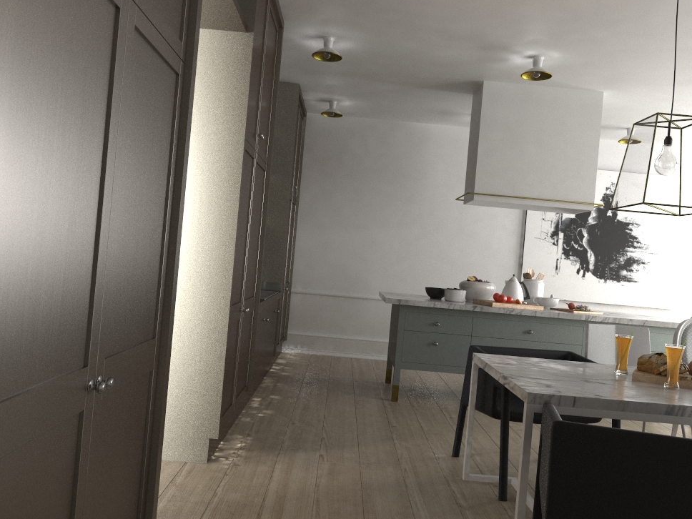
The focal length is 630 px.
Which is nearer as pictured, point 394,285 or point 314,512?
point 314,512

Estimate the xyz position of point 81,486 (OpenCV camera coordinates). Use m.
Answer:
(-0.56, 0.48, 1.35)

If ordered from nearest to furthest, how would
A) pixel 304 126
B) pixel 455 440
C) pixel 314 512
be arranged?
pixel 314 512 < pixel 455 440 < pixel 304 126

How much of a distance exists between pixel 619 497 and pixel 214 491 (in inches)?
61.6

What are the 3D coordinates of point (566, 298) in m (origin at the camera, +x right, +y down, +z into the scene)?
(2.18, 0.39, 6.25)

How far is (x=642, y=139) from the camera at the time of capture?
2505 mm

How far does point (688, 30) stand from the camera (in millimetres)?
3444

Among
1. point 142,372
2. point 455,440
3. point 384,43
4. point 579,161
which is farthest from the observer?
point 579,161

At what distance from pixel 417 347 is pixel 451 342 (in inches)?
9.4

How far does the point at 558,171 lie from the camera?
4.70 m

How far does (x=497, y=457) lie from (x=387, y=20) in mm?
2521

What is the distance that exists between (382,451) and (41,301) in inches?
95.4

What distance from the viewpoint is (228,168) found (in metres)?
2.84

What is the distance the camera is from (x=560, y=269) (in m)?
6.25

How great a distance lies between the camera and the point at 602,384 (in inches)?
91.7

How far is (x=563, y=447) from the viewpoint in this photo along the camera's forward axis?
5.33 feet

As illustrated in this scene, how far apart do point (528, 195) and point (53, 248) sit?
4048 millimetres

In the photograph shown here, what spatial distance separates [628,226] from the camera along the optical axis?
6248mm

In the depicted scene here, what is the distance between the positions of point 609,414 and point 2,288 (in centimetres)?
182

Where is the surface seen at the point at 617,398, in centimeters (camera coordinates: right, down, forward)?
(89, 46, 208)

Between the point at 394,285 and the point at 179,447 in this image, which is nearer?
the point at 179,447

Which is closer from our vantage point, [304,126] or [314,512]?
[314,512]

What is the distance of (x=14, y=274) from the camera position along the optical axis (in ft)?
3.32
